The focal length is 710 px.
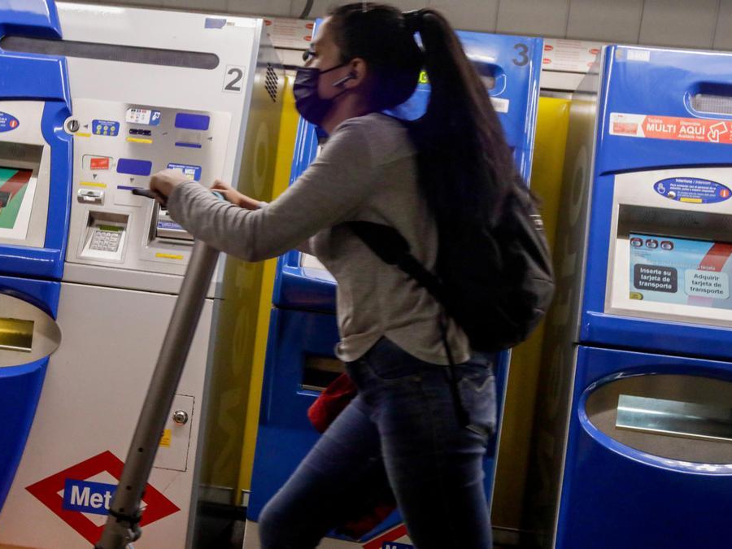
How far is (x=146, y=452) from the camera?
120cm

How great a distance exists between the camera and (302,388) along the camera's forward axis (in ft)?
6.83

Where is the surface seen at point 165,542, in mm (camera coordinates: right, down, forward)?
(-575, 767, 2009)

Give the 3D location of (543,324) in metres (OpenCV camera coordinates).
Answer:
(0.66, 0.19, 2.70)

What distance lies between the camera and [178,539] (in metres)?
2.01

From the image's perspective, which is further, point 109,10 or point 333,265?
point 109,10

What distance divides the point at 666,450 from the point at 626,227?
66 cm

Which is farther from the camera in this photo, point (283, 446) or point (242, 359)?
point (242, 359)

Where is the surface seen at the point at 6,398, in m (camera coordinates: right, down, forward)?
(-1.03, 0.36, 1.99)

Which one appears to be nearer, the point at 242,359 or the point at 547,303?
the point at 547,303

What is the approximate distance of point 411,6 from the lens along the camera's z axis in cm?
299

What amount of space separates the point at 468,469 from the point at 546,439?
4.83 ft

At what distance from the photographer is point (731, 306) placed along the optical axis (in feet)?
6.83

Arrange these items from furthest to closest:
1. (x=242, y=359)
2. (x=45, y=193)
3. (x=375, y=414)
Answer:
(x=242, y=359), (x=45, y=193), (x=375, y=414)

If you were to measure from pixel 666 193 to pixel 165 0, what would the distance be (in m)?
2.30

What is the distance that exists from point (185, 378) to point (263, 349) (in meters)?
0.75

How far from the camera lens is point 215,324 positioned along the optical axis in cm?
206

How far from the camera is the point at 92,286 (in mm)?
2018

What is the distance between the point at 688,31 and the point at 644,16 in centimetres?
20

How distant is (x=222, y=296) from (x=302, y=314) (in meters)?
0.25

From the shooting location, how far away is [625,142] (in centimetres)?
214

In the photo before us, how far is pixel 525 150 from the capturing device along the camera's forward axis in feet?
7.10

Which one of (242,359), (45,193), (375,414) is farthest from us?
(242,359)
